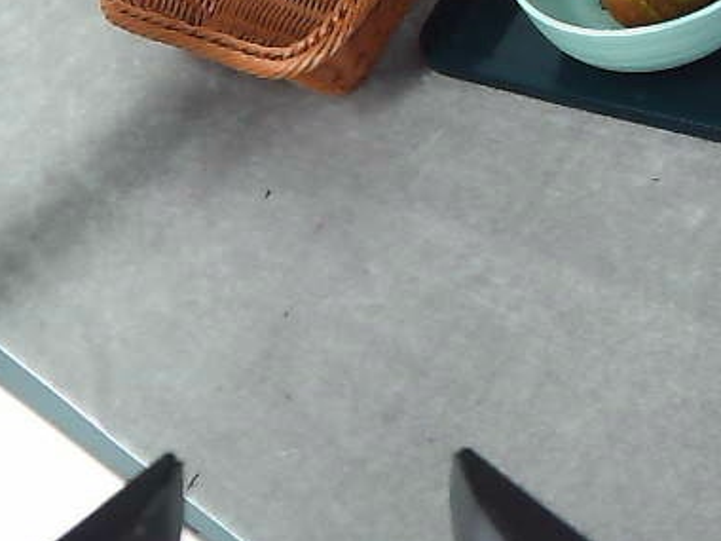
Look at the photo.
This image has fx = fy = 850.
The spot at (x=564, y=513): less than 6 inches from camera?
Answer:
Nope
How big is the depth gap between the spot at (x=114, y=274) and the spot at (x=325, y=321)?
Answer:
Around 2.9 inches
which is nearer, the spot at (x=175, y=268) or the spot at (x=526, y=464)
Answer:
The spot at (x=526, y=464)
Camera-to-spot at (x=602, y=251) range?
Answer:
Around 14.6 inches
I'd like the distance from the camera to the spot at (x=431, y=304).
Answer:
Around 15.4 inches
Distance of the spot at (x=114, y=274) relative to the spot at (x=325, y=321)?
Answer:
Around 5.7 inches
